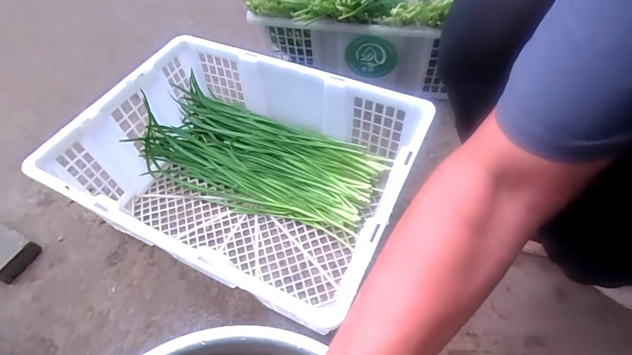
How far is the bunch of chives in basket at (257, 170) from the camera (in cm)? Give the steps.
Edge pixels: (140, 93), (372, 196)
Physical size ~ 44.3 cm
Size in the image = sqrt((372 - 140)**2 + (196 - 93)**2) = 254 px
Focal length ~ 360 px
Distance from the camera = focal length * physical size / size in the image = 360 * 44.3 / 254 = 62.8 cm
